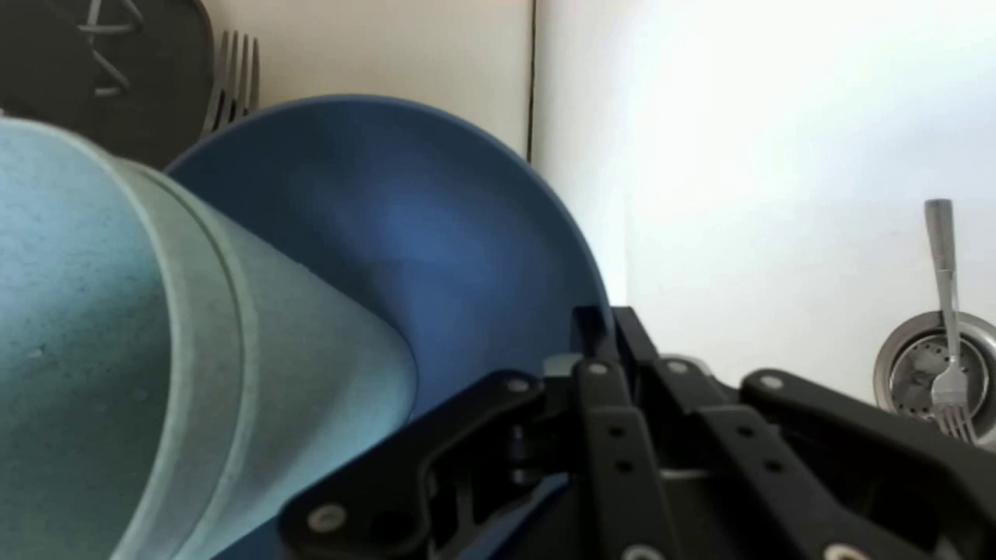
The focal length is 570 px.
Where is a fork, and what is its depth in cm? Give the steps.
Position in the image: (233, 99)
Opposite edges: (213, 82), (258, 91)
Size in pixels = sqrt((258 - 213)^2 + (91 - 82)^2) = 46 px
Actual size: about 2.2 cm
Depth = focal length * actual size / size in pixels = 570 * 2.2 / 46 = 27.3 cm
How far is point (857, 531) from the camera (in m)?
0.073
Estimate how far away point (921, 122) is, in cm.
44.3
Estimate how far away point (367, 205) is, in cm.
20.9
